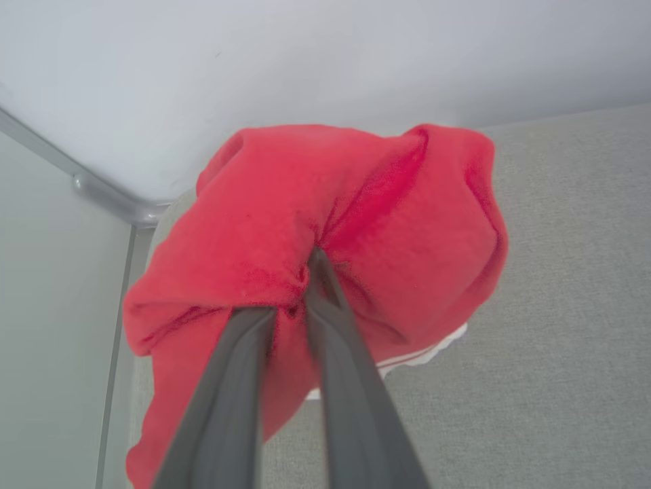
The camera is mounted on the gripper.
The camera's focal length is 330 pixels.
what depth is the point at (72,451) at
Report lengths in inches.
The point at (72,451) has a depth from the camera of 19.4 inches.
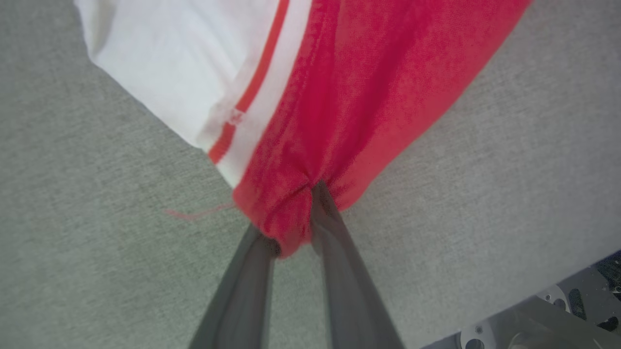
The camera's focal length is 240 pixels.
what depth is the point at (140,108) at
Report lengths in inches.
The point at (140,108) has a depth from the camera of 3.9 inches.
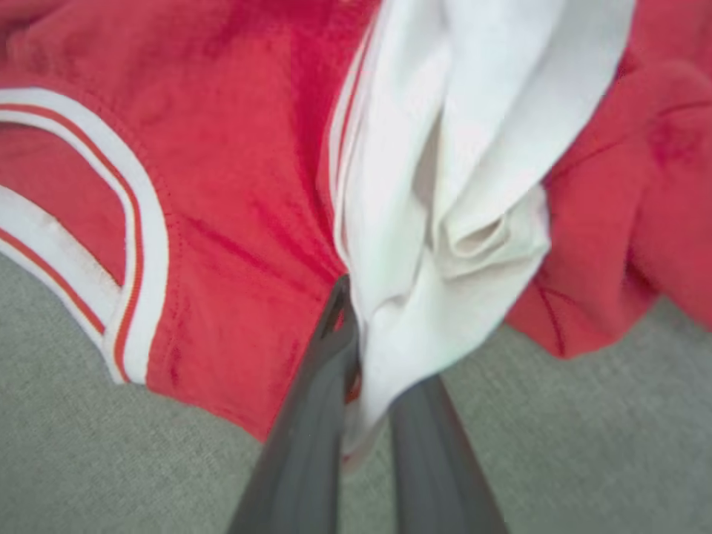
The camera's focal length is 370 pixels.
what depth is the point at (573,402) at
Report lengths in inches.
The point at (573,402) has a depth from the camera of 5.0 inches.
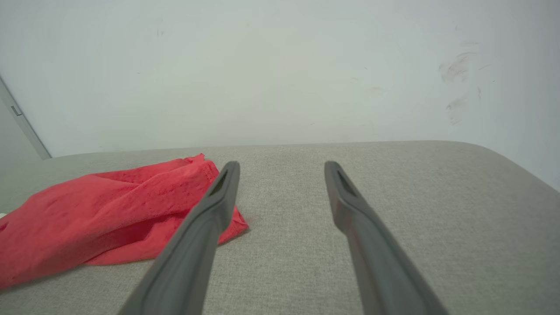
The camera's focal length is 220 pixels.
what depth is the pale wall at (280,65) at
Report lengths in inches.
The pale wall at (280,65) has a depth from the camera of 21.5 inches.
